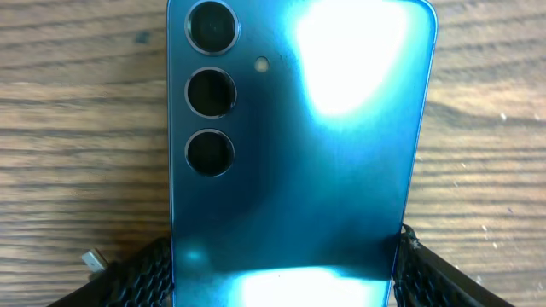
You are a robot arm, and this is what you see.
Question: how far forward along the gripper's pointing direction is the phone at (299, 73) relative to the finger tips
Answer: 1.1 cm from the fingertips.

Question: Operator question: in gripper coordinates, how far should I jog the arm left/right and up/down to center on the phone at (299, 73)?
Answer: It's 0.8 cm to the right and 5.8 cm up in the gripper's frame.

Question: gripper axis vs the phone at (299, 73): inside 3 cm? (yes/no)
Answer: no

